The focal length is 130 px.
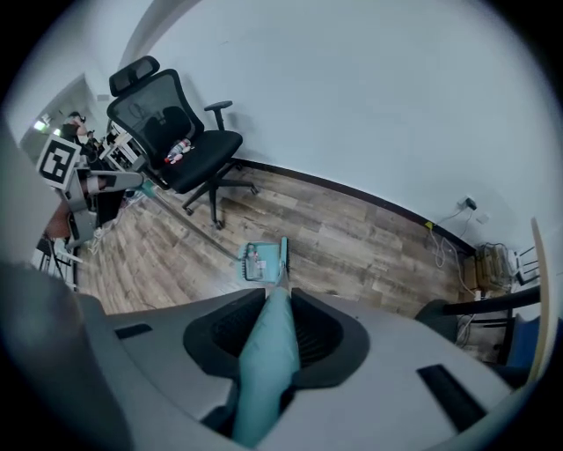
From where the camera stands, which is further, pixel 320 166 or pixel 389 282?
pixel 320 166

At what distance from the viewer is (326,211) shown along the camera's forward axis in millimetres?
895

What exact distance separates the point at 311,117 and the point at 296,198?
54.5cm

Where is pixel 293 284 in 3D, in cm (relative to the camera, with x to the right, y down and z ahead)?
(6.9, 35.3, 70.8)

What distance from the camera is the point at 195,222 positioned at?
0.99 m

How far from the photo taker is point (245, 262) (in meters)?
0.74

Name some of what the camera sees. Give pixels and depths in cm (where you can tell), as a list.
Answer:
- broom handle (265, 358)
- dustpan (261, 272): 75.3 cm

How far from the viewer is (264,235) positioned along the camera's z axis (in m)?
0.87

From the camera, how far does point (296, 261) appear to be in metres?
0.77

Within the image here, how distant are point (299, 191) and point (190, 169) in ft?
2.46

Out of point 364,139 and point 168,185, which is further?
point 168,185

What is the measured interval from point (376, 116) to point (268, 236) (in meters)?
0.89

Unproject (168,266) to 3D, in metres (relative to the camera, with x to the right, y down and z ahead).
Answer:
(-0.897, 0.350, 0.840)

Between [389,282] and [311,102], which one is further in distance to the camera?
[389,282]

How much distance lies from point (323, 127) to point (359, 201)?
58.1cm

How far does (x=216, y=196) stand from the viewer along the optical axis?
1.09m

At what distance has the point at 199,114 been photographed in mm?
862

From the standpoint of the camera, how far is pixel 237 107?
0.72m
